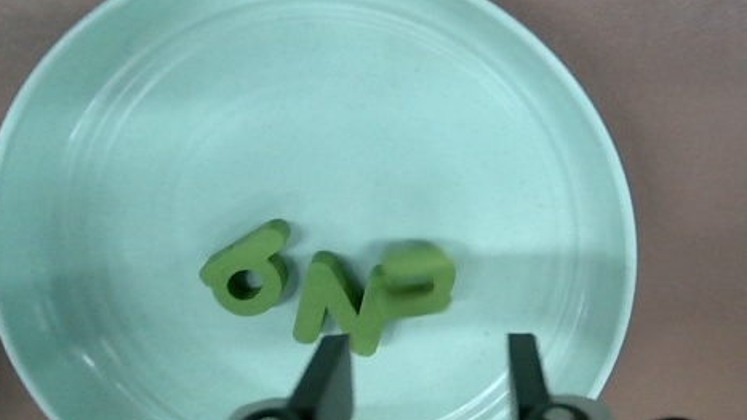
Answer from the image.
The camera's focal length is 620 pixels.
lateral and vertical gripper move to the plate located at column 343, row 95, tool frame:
Left: 3cm, up: 7cm.
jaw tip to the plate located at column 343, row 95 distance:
9cm.
